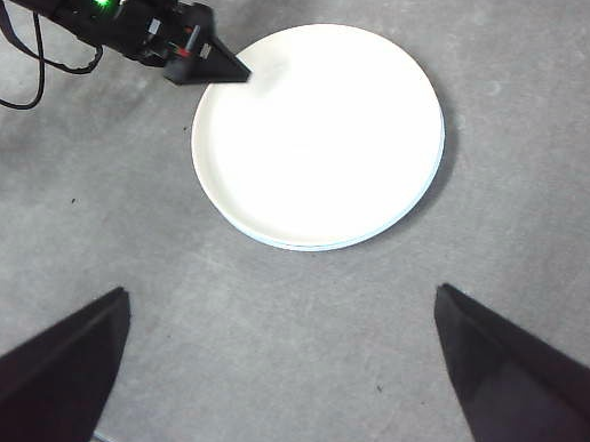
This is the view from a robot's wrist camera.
In camera coordinates, the white plate located at 315,154 has a depth of 43.8 cm.
The white plate located at 315,154 is approximately 20.6 cm in width.
